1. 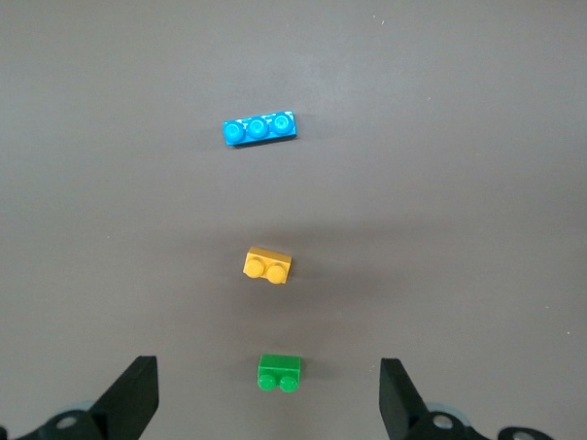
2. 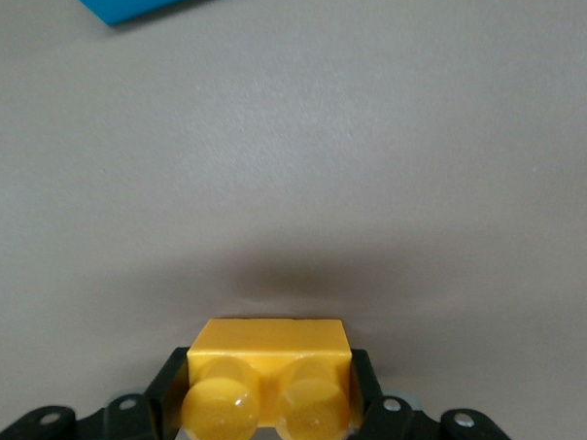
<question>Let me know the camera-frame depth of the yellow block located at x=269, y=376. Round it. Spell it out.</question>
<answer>Fourteen centimetres.</answer>
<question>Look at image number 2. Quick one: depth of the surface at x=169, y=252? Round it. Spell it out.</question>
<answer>Eighteen centimetres.</answer>
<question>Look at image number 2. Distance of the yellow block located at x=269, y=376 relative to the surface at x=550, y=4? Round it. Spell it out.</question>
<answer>Twenty centimetres.</answer>
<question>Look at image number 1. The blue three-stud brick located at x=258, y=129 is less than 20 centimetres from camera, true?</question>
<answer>No.</answer>
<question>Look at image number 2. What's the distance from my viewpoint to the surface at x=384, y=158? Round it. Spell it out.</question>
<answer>Seventeen centimetres.</answer>
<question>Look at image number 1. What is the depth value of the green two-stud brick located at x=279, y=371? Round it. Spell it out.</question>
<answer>Fifty-six centimetres.</answer>
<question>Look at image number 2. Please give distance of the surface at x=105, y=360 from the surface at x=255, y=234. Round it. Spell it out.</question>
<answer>Nine centimetres.</answer>
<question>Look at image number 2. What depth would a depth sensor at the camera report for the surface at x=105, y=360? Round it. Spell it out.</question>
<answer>Eighteen centimetres.</answer>
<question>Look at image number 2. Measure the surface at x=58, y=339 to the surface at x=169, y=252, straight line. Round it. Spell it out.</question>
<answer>Seven centimetres.</answer>
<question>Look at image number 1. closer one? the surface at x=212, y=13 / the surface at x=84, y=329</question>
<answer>The surface at x=212, y=13.</answer>
